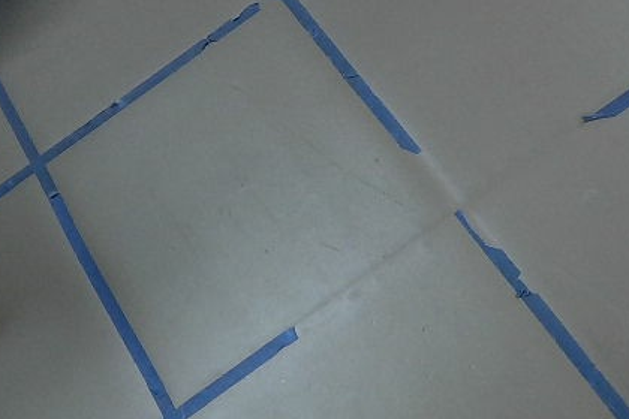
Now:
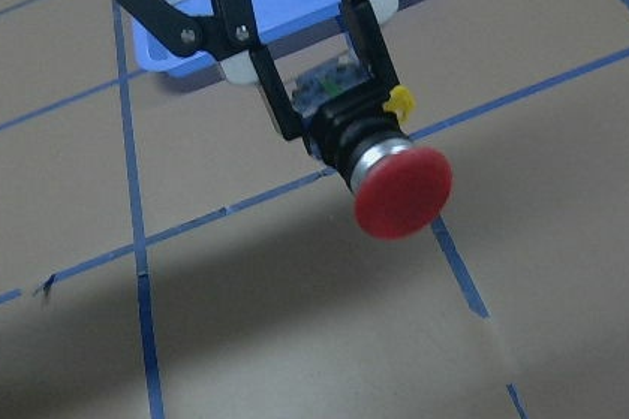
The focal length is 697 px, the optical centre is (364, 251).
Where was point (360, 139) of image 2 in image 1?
moved
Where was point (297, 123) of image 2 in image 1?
moved
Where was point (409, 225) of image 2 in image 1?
moved
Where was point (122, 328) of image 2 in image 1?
[53, 255]
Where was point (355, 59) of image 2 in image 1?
moved
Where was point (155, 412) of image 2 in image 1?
[121, 328]
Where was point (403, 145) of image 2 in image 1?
moved
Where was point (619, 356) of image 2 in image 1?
[550, 159]
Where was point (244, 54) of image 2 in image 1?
moved
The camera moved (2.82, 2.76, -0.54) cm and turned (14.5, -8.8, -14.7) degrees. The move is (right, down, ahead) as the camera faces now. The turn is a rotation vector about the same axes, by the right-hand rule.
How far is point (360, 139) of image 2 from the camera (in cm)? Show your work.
Match in image 1: it moved, so can't triangulate
Estimated depth ≈ 27.0 cm
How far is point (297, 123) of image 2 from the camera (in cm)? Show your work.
Match in image 1: it moved, so can't triangulate
Estimated depth ≈ 28.6 cm
